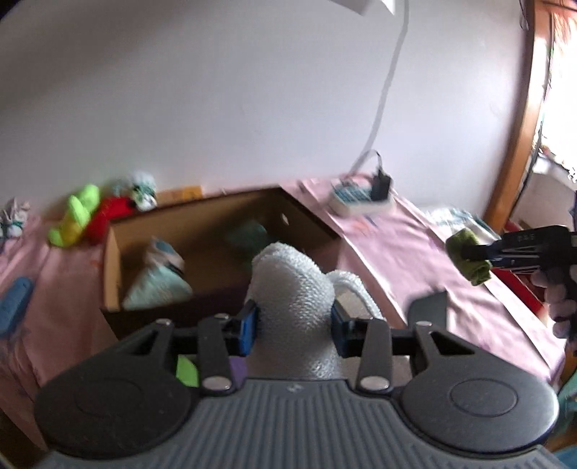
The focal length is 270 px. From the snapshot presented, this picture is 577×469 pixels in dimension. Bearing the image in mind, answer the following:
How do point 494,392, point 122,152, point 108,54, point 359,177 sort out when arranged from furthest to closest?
1. point 359,177
2. point 122,152
3. point 108,54
4. point 494,392

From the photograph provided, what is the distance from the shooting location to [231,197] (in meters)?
0.464

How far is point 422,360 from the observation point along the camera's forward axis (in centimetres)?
7.2

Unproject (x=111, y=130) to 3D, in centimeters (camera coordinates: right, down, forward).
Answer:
(-46.0, -27.0, 50.4)

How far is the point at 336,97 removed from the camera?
0.687 m

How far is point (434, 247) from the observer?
55.6cm

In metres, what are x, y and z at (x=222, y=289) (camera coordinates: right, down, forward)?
(-0.079, 0.052, 0.272)

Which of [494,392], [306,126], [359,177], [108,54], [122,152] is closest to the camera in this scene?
[494,392]

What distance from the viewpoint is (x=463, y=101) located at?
0.844 metres

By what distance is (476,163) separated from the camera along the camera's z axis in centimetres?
107.2

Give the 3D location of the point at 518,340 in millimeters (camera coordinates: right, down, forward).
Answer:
(393, 180, 331)

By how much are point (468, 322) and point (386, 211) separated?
36.1 cm

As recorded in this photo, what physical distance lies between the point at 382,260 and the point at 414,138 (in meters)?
0.596

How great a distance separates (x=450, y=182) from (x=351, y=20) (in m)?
0.825

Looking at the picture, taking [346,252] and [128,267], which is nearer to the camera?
[128,267]

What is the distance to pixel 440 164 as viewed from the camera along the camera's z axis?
0.987 metres

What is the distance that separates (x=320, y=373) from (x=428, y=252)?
506mm

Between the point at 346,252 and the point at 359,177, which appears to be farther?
the point at 359,177

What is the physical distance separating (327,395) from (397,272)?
0.461 meters

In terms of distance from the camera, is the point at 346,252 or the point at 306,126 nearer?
the point at 346,252

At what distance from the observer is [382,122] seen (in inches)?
30.88

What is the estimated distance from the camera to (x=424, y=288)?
1.457ft

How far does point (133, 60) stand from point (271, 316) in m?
0.668
